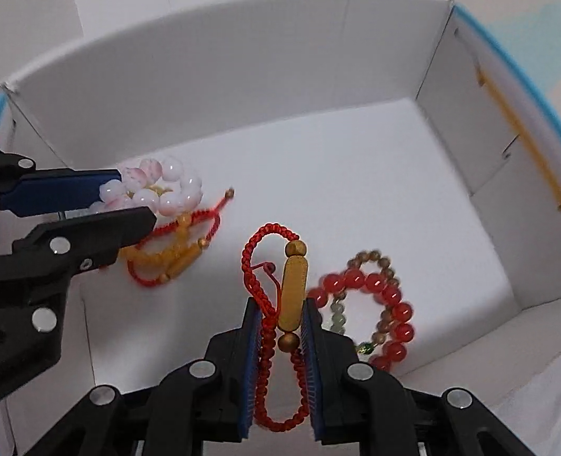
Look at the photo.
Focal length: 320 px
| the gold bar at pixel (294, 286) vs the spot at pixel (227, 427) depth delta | 5.2 centimetres |
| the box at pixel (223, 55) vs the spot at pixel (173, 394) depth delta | 12.7 centimetres |
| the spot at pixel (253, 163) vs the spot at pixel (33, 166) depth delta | 15.0 centimetres |
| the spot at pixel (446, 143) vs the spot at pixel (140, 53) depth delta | 8.5 centimetres |
